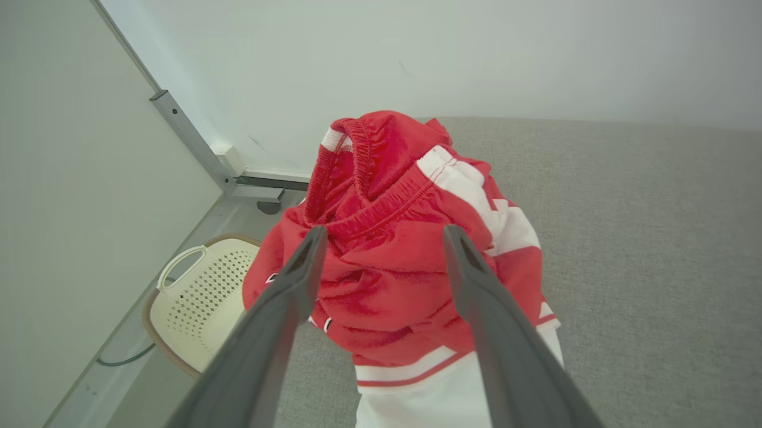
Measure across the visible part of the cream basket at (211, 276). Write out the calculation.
Actual size ≈ 25.3 cm
Edge pixels: (163, 350), (239, 234)
Apparent size = √((239 - 163)² + (350 - 234)²) = 139 px
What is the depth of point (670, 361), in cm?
17.6
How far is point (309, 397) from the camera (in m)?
0.21
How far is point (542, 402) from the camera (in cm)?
5.6
